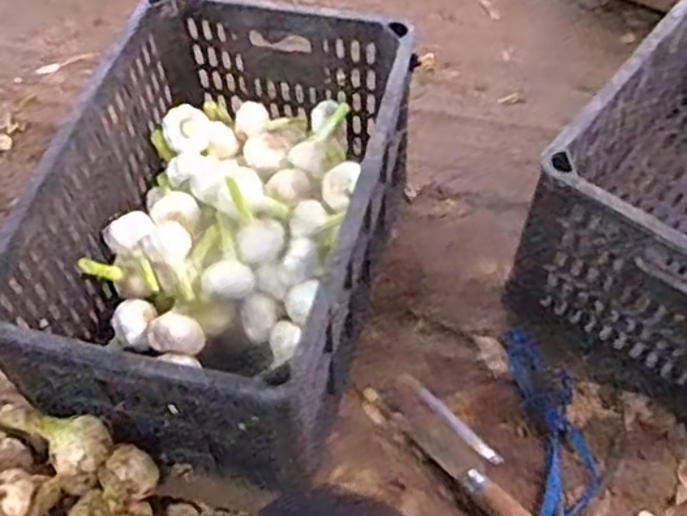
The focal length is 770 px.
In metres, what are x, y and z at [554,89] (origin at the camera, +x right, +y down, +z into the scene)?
(0.308, -0.246, 1.152)

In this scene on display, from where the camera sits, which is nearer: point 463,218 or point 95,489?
point 95,489

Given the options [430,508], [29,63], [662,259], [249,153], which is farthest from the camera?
[29,63]

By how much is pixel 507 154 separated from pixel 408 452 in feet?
1.478

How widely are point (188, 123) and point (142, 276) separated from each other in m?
0.185

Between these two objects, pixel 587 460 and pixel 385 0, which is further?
pixel 385 0

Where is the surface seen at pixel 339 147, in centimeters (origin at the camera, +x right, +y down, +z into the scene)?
(-0.5, -13.7, 96.6)

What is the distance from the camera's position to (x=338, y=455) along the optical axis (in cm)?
83.7

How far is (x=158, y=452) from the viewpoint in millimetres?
777

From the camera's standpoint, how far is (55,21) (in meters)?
1.296

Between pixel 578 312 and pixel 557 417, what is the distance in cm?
11.5

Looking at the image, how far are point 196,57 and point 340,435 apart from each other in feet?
1.585

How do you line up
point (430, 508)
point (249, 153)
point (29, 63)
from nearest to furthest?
point (430, 508) < point (249, 153) < point (29, 63)

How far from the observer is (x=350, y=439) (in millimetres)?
830

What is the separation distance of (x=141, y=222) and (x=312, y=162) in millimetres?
202

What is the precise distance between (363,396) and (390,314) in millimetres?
99

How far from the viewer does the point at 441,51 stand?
3.961 ft

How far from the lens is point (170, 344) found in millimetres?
778

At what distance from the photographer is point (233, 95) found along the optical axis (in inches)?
37.97

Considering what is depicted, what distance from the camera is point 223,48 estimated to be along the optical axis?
92.1 centimetres

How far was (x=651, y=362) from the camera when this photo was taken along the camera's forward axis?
800mm

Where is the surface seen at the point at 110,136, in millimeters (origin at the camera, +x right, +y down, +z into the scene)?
(-250, -130, 823)

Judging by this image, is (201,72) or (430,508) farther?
(201,72)
